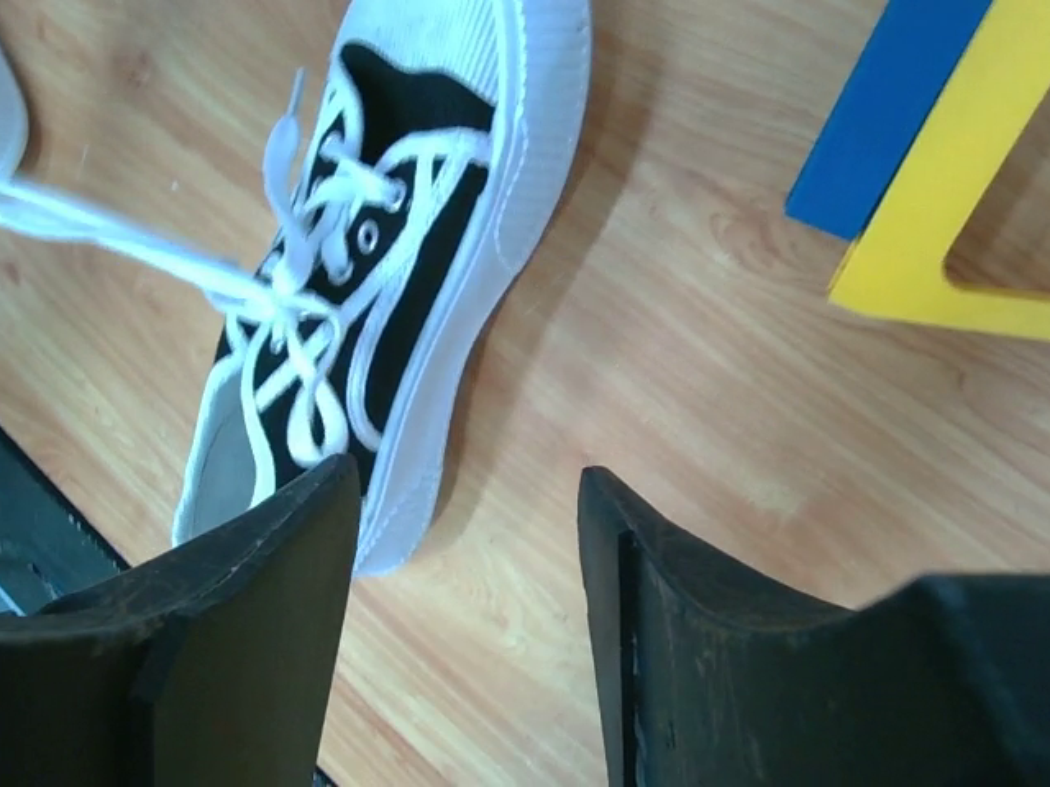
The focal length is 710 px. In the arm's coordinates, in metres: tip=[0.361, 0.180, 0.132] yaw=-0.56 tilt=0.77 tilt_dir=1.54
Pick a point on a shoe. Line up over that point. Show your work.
Shoe: pixel (415, 212)
Going straight down, the gripper lands at: (627, 368)
Gap right in the image ≈ -0.045 m
Gap up in the image ≈ 0.055 m
Image right, in the arm's axes = (cos(yaw), sin(yaw)) = (cos(-0.56), sin(-0.56)) = (0.847, -0.531)
Image up, in the arm's axes = (-sin(yaw), cos(yaw)) = (0.531, 0.847)
Move = gap right × image right + gap up × image up = -0.045 × (0.847, -0.531) + 0.055 × (0.531, 0.847) = (-0.009, 0.070) m
Target = tip + move = (0.361, 0.180) + (-0.009, 0.070) = (0.352, 0.250) m
Distance to move = √((-0.009)² + 0.070²) = 0.071 m
Already lined up (within 0.02 m)? 0.071 ≥ 0.02, so no
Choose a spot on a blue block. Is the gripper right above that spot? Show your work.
Blue block: pixel (922, 33)
Going straight down, the gripper lands at: (627, 368)
Gap right in the image ≈ 0.080 m
Gap up in the image ≈ 0.095 m
Image right, in the arm's axes = (cos(yaw), sin(yaw)) = (cos(-0.56), sin(-0.56)) = (0.847, -0.531)
Image up, in the arm's axes = (-sin(yaw), cos(yaw)) = (0.531, 0.847)
Move = gap right × image right + gap up × image up = 0.080 × (0.847, -0.531) + 0.095 × (0.531, 0.847) = (0.118, 0.038) m
Target = tip + move = (0.361, 0.180) + (0.118, 0.038) = (0.479, 0.218) m
Distance to move = √(0.118² + 0.038²) = 0.124 m
Lined up (within 0.02 m)? 0.124 ≥ 0.02, so no
